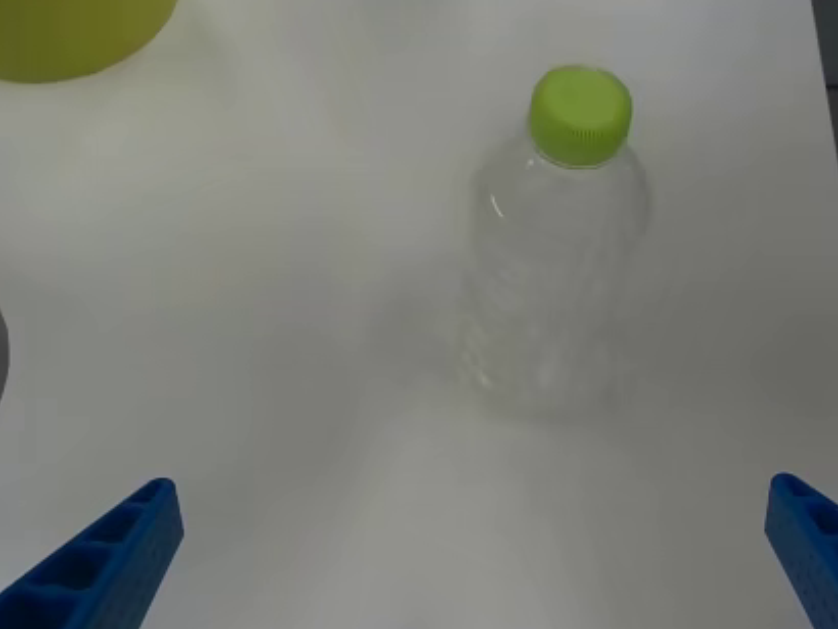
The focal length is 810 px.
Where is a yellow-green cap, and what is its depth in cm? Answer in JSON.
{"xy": [565, 115], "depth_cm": 23.9}
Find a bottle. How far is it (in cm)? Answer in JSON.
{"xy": [554, 229], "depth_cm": 26.6}
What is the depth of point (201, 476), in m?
0.39
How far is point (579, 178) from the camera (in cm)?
25.1
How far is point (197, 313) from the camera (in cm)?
43.1
